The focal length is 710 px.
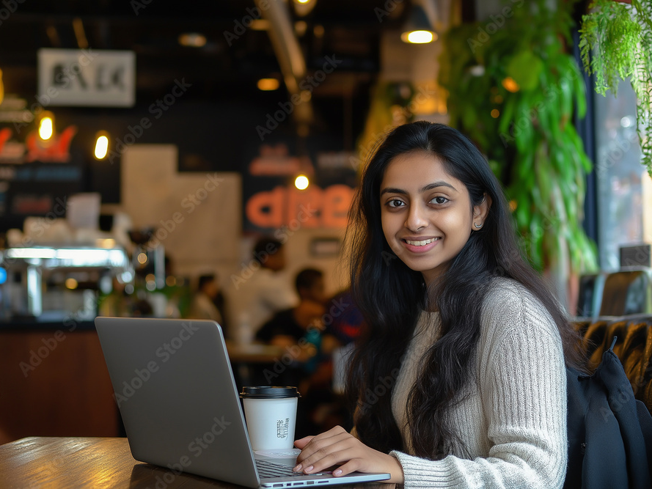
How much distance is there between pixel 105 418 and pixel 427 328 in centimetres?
326

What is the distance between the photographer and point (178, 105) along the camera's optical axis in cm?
831

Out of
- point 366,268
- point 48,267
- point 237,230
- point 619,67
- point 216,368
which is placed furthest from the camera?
point 237,230

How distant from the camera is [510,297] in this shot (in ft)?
4.74

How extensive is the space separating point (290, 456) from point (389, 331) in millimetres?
589

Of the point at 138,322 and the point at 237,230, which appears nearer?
the point at 138,322

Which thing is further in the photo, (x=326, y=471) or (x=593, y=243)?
(x=593, y=243)

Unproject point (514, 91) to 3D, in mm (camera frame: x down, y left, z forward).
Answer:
(-767, -943, 3508)

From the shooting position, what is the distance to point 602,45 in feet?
5.07

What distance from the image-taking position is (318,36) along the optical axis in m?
6.43

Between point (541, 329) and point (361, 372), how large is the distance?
57 cm

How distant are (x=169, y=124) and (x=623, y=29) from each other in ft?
24.2

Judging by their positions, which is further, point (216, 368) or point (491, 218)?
point (491, 218)

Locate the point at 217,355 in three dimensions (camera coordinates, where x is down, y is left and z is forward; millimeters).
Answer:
(166, 162, 1055)

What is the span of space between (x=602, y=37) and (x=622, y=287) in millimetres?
1232

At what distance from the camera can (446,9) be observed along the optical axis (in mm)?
5680

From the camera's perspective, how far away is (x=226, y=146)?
27.3ft

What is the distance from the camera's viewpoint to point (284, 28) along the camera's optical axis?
5868 millimetres

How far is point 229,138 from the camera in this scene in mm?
8315

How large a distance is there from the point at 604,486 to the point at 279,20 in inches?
198

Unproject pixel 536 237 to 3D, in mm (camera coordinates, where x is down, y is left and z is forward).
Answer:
(-31, -992, 3302)

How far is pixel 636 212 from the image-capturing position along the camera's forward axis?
3454mm

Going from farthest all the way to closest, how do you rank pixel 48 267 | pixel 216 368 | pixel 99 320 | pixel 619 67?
pixel 48 267 → pixel 619 67 → pixel 99 320 → pixel 216 368
